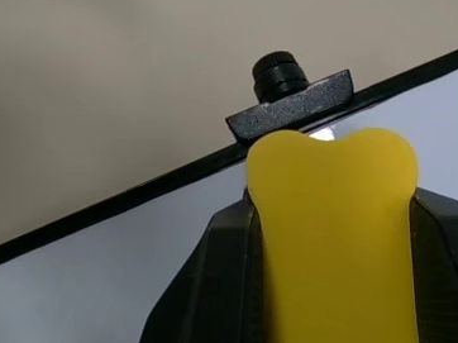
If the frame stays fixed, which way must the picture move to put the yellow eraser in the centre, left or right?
Left.
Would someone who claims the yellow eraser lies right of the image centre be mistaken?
No.
